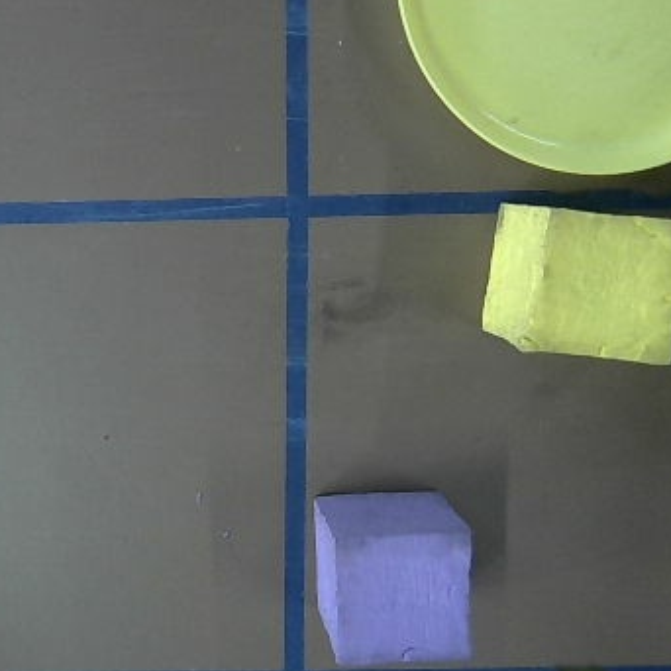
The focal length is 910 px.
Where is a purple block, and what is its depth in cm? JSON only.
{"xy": [393, 550], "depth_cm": 38.7}
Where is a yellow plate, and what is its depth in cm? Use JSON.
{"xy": [601, 26], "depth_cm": 40.1}
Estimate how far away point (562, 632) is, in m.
0.458
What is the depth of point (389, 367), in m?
0.434
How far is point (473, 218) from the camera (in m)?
0.420
